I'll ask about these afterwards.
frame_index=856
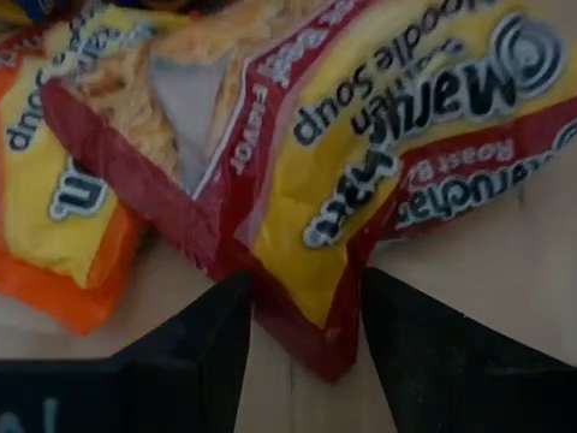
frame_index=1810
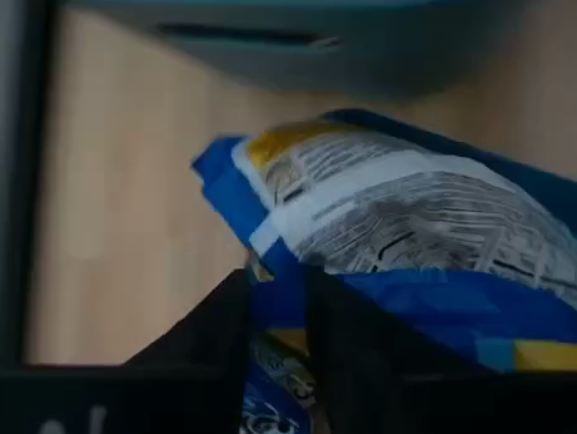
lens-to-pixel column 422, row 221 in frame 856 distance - 4.3 inches
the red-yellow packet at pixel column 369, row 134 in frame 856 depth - 3.8 inches
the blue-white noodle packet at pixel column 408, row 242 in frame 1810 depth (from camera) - 4.2 inches
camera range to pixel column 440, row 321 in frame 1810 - 3.8 inches
